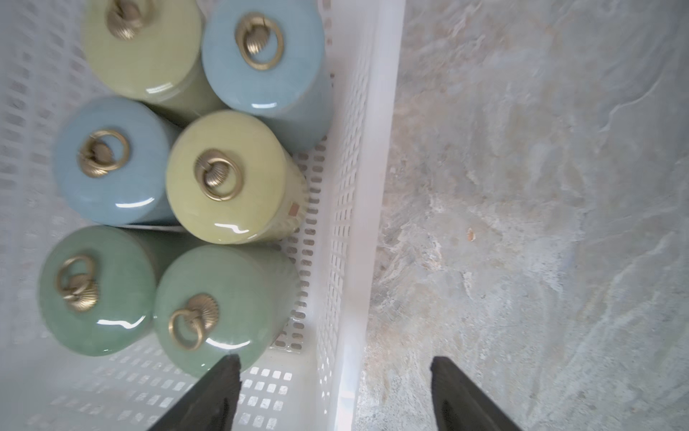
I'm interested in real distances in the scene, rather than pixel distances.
- need distance the spot at [451, 61] to the spot at [219, 169]
- roughly 23.7 cm
- what is distance between the spot at [112, 55] and the spot at [594, 43]
- roughly 39.5 cm
- what's the real distance the spot at [86, 311] to the spot at [110, 416]
- roughly 8.2 cm
- Estimate how far from the lens the spot at [98, 292] is.
- roughly 15.6 cm
- I'm checking: the spot at [86, 311] further than 8 cm from the camera? Answer yes or no.
- yes
- What's the camera depth reading for the spot at [451, 61]?
- roughly 23.7 cm
- Along the viewing direction, how far away is the spot at [112, 55]?
- roughly 15.2 cm
- I wonder if the spot at [110, 416] is further away from the camera than the spot at [219, 169]. Answer yes or no.
- yes
